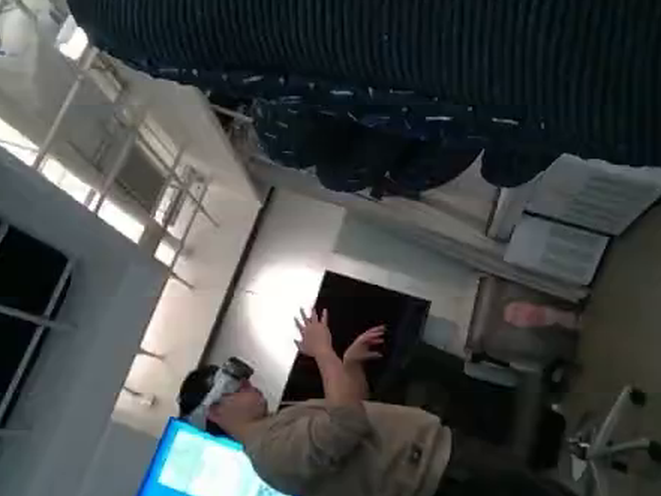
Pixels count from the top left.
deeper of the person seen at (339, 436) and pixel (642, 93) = The person seen at (339, 436)
